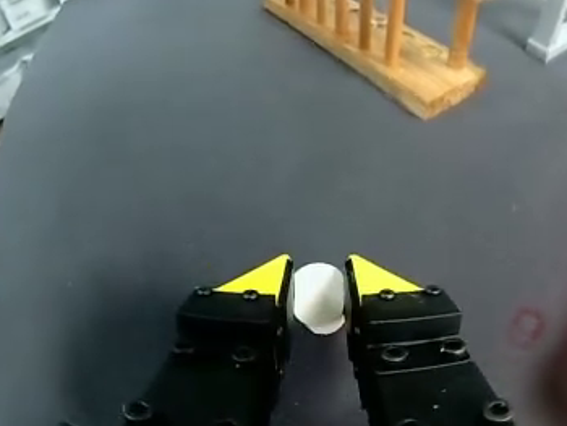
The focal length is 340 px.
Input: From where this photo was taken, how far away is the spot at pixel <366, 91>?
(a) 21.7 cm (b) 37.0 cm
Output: a
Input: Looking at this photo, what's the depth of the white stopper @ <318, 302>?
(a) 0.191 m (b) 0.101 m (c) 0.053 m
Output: b
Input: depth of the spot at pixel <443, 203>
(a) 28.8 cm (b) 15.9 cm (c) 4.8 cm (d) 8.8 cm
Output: b
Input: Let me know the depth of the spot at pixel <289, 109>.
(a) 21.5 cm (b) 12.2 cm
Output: a
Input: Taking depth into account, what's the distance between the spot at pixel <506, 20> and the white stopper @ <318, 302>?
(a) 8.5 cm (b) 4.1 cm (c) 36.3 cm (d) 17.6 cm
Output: c
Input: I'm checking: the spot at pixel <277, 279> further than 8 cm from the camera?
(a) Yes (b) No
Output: a
